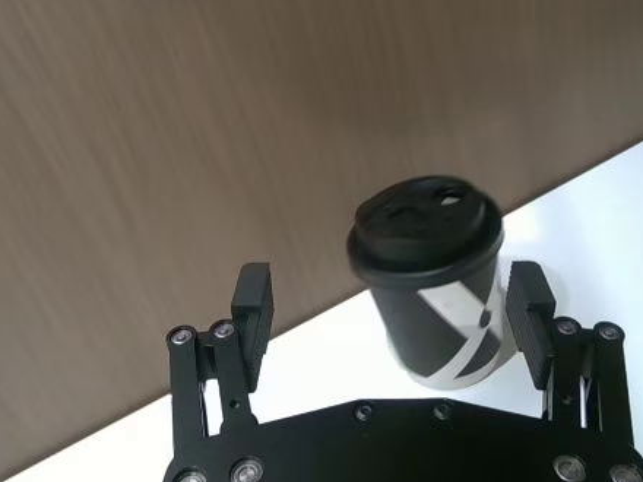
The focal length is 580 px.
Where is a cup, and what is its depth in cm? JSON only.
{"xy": [424, 240], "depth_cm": 29.1}
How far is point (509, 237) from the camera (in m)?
0.458
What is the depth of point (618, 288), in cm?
37.7
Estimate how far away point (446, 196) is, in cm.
32.4
